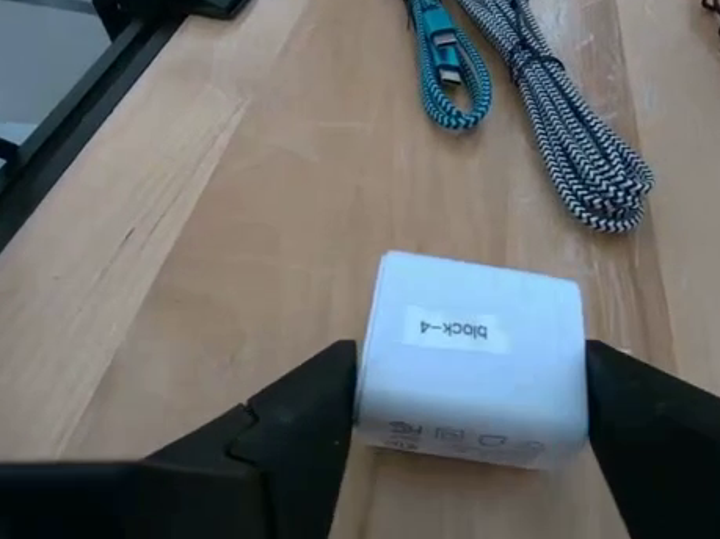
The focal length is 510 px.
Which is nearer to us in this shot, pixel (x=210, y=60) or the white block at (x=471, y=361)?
The white block at (x=471, y=361).

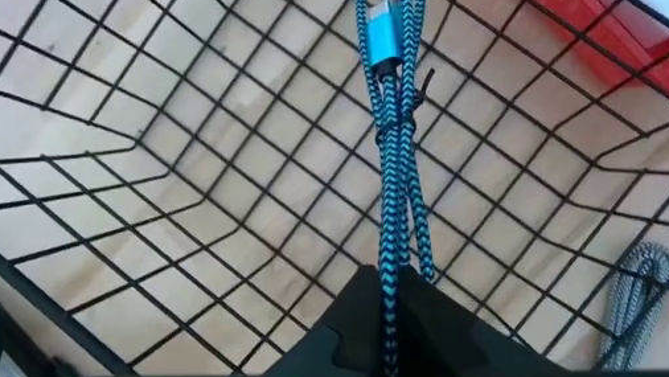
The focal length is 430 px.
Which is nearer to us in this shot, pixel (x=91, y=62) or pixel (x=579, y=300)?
Pixel (x=579, y=300).

